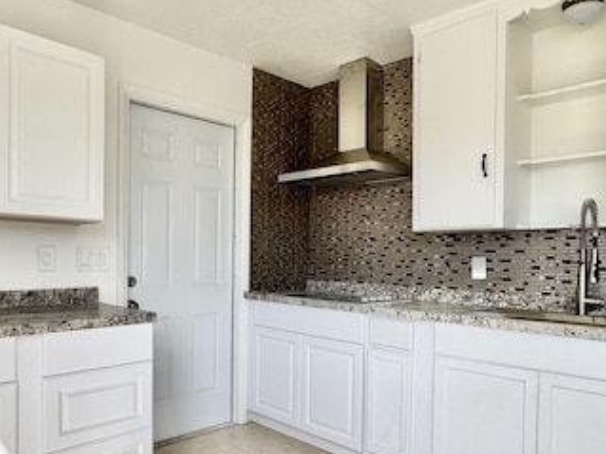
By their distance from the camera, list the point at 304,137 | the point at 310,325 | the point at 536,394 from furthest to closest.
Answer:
1. the point at 304,137
2. the point at 310,325
3. the point at 536,394

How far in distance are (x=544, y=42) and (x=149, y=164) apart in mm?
2264

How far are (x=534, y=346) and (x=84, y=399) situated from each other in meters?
1.84

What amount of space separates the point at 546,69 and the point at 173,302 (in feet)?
8.09

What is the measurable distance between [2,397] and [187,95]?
201 cm

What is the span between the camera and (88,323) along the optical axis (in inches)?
75.9

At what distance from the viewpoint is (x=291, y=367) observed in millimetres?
2983

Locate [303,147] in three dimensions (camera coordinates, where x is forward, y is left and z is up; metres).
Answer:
(3.86, 0.01, 0.59)

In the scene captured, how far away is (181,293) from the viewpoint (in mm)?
3068

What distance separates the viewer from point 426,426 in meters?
2.32

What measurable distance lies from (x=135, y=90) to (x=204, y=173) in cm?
66

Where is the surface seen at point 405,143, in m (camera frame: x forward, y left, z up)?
(3.26, -0.65, 0.52)

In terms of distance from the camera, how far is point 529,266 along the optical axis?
2.64m

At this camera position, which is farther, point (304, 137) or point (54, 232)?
point (304, 137)

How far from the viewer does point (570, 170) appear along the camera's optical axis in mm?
2589

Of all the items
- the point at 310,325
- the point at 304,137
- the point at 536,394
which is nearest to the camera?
the point at 536,394

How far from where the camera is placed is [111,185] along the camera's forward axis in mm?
2665

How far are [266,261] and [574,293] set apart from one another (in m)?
1.91

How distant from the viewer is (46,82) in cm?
215

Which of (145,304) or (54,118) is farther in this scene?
(145,304)

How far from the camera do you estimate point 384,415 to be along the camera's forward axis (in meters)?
2.48

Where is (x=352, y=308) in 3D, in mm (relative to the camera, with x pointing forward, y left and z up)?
(2641, -258, -452)
